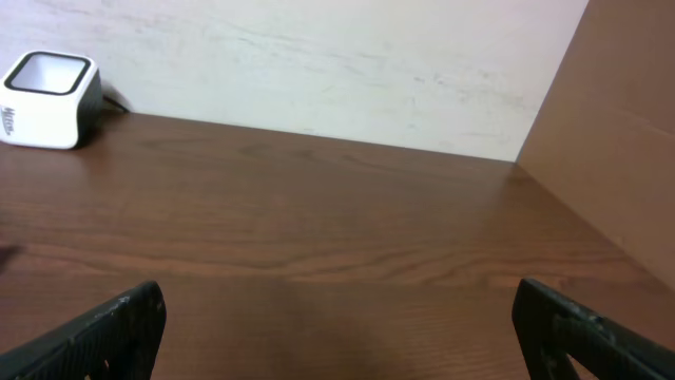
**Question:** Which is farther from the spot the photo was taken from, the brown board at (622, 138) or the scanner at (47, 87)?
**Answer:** brown board

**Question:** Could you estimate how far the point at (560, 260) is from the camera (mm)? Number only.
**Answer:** 445

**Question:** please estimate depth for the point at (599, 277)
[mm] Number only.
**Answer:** 430

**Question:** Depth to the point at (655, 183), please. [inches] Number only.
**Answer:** 18.5

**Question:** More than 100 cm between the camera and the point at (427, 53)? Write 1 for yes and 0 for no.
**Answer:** 0

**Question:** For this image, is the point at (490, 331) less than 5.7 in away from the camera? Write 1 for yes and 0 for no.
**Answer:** 0

